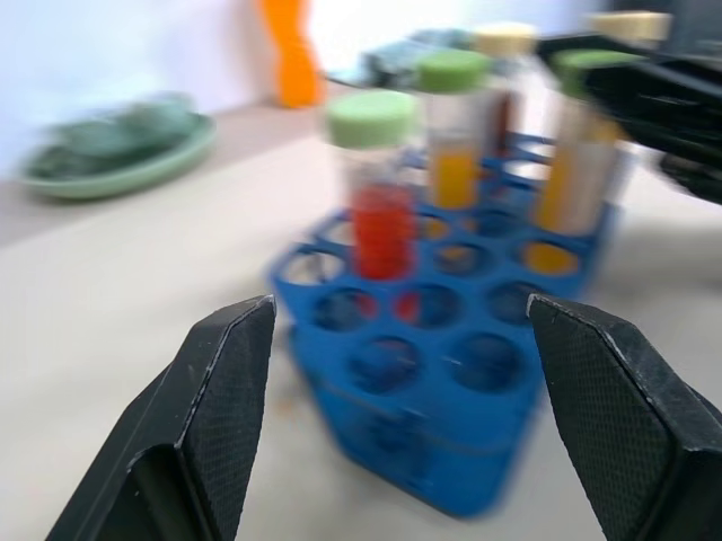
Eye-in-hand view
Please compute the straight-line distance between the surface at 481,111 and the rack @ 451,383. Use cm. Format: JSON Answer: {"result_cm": 13.7}
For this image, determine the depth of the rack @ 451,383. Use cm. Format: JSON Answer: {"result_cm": 14.8}
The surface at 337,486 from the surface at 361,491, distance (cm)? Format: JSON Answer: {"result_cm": 0.9}
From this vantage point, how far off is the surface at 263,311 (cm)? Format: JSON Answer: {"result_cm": 9.3}
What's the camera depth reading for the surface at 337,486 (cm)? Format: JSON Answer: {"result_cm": 16.8}
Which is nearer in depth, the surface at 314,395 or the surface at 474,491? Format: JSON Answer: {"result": "surface at 474,491"}
